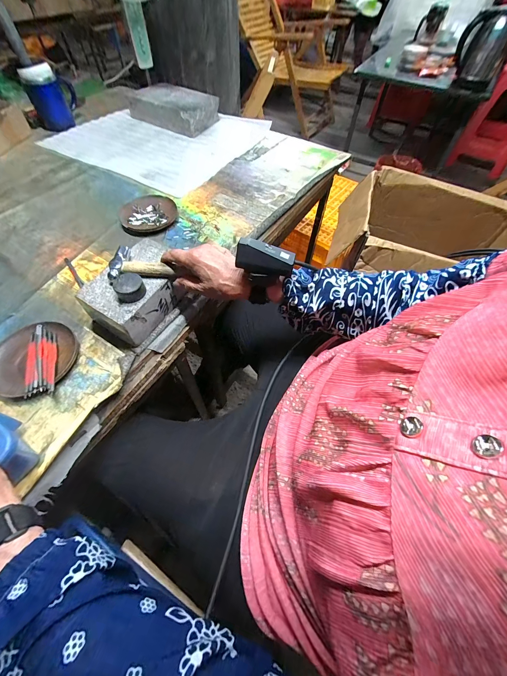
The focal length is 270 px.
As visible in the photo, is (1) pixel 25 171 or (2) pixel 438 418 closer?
(2) pixel 438 418

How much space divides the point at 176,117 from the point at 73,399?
0.79 meters

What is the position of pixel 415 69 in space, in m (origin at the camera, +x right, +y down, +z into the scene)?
(0.751, -1.244, 1.231)

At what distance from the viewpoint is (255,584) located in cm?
26.9

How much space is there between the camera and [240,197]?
2.004ft

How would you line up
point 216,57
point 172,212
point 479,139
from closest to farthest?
point 172,212
point 216,57
point 479,139

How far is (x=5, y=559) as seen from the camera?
19.0 centimetres

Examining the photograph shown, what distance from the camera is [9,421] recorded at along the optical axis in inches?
12.17

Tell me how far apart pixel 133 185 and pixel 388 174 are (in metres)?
0.58

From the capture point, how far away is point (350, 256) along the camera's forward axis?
0.49 meters

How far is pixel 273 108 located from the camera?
6.869 feet

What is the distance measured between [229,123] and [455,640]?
3.452 feet

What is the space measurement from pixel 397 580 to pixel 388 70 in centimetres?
200.3

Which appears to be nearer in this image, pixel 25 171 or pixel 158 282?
pixel 158 282

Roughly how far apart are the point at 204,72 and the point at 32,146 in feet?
4.04

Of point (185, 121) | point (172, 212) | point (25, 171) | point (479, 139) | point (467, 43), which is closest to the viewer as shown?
point (172, 212)

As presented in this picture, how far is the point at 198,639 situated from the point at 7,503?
181 millimetres

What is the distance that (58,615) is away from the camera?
0.17 m

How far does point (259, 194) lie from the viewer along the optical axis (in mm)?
618

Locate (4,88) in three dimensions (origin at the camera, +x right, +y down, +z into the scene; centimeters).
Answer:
(-82.2, -82.4, 87.8)

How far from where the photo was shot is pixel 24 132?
0.73m

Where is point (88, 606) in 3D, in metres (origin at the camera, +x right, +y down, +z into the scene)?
(-0.112, 0.183, 0.181)

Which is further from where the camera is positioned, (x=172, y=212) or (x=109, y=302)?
(x=172, y=212)
